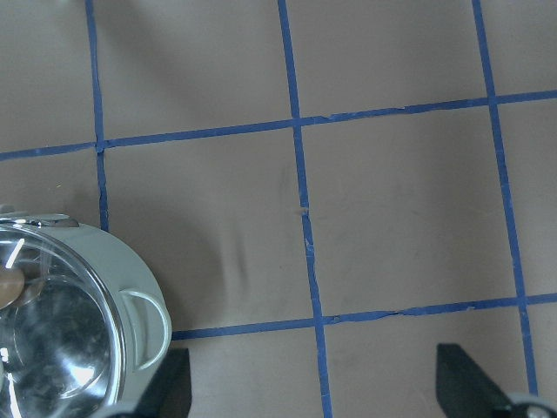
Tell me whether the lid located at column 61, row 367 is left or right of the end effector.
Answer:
left
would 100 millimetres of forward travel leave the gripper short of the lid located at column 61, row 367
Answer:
yes
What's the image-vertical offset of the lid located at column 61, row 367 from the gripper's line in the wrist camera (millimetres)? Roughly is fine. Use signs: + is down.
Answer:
+144
